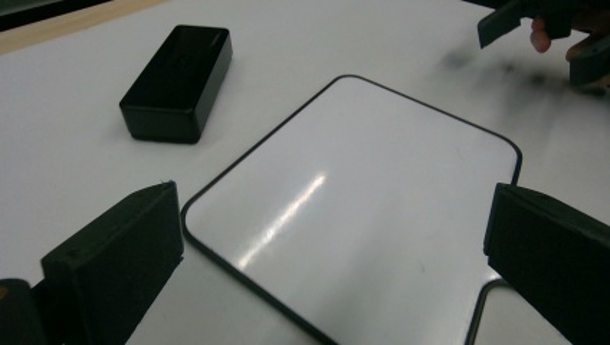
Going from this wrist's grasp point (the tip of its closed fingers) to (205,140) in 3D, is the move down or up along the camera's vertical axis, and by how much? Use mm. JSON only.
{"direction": "up", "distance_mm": 31}

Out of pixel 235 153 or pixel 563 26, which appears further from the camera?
pixel 563 26

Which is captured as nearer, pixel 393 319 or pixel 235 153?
pixel 393 319

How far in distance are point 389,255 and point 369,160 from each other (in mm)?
72

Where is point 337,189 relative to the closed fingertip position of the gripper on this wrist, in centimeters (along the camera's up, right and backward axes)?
(-0.3, 1.1, -8.6)

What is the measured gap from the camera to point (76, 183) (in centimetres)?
19.2

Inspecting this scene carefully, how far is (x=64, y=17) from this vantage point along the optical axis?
371 millimetres

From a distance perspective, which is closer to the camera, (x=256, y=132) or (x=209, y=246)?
(x=209, y=246)

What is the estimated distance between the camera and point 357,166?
21.4cm

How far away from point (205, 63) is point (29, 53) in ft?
0.587

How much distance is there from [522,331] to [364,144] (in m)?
0.140

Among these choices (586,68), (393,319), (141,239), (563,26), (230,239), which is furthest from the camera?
(563,26)

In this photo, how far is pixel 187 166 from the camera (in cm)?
20.7

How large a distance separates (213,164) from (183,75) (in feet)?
0.239

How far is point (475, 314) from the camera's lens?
0.153 m

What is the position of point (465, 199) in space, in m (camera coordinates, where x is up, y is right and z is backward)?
(-0.017, 0.103, -0.201)

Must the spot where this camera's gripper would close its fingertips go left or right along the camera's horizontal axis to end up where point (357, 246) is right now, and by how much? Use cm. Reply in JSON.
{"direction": "right", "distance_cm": 1.9}

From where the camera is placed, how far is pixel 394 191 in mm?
201

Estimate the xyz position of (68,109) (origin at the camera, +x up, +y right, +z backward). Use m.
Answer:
(0.048, -0.180, -0.235)

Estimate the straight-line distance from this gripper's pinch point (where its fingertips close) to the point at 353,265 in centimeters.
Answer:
6.8

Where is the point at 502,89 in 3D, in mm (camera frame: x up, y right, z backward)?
(80, 191, -300)

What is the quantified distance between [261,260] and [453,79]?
0.851 ft

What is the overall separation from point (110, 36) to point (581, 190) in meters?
0.429

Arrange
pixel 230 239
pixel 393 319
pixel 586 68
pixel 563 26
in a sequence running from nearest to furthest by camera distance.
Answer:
pixel 393 319 → pixel 230 239 → pixel 586 68 → pixel 563 26

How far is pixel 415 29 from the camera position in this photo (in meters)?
0.372

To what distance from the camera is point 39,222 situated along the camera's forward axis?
0.173 metres

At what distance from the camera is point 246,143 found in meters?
0.226
